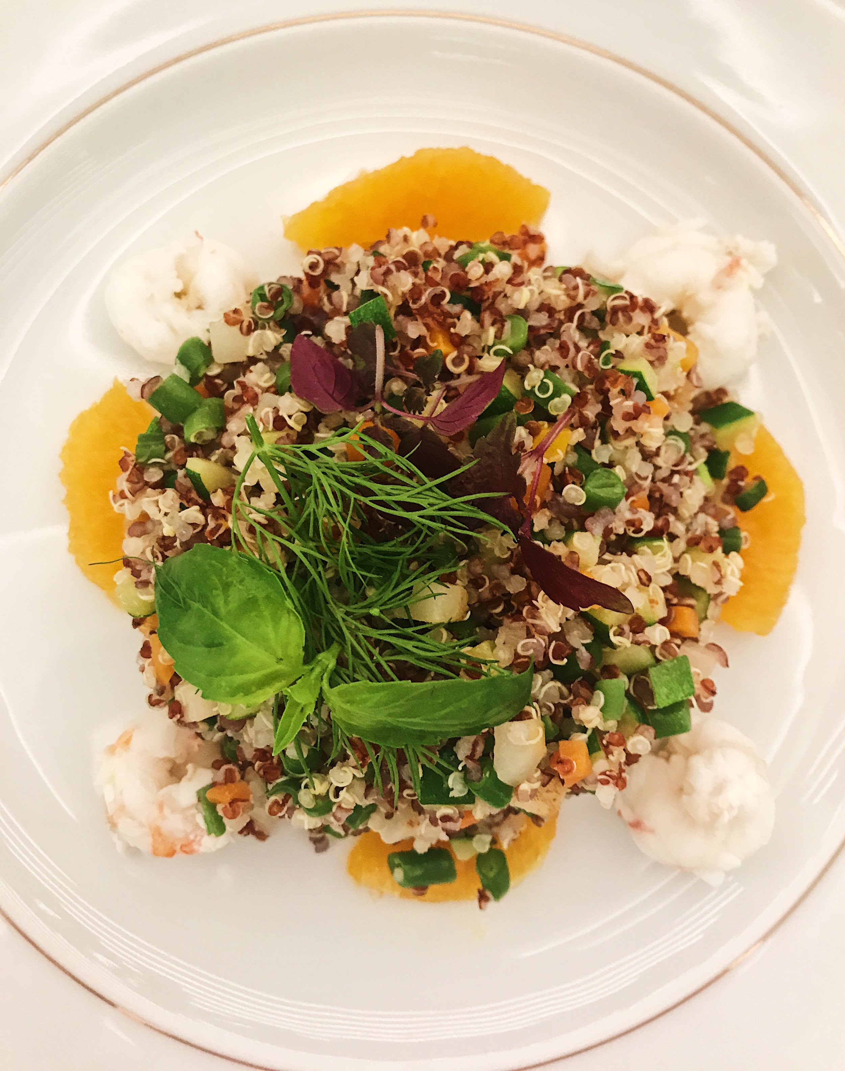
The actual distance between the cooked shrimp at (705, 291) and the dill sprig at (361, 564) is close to 10.2 cm.
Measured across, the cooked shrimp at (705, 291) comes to 3.6 cm.
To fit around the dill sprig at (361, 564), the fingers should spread 4.0 cm.
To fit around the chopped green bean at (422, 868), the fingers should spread 0.7 cm.
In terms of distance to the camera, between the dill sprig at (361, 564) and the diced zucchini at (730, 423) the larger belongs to the diced zucchini.
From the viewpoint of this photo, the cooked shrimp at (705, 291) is 18.5 cm away.
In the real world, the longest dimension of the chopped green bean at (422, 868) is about 1.4 cm.
